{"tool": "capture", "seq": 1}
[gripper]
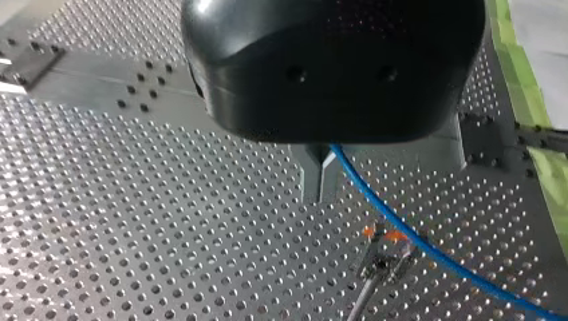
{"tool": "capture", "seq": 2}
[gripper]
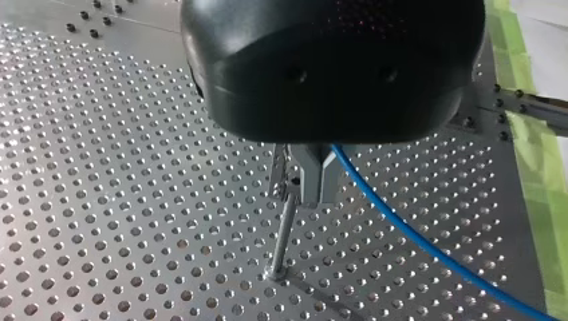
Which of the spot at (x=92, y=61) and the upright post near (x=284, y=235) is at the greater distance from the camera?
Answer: the spot at (x=92, y=61)
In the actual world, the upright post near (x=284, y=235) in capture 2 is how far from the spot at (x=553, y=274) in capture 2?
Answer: 255mm
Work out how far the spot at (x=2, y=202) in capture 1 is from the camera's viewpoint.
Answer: 427mm
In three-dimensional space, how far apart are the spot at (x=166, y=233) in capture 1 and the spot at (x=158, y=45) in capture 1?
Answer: 344mm
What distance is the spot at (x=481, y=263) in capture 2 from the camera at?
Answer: 359mm
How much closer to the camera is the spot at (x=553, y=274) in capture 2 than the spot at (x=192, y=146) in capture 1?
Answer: 138mm
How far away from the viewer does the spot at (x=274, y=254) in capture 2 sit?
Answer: 341mm
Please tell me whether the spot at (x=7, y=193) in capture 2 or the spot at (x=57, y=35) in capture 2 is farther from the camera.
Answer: the spot at (x=57, y=35) in capture 2
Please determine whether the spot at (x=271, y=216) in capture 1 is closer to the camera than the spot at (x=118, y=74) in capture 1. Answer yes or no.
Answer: yes
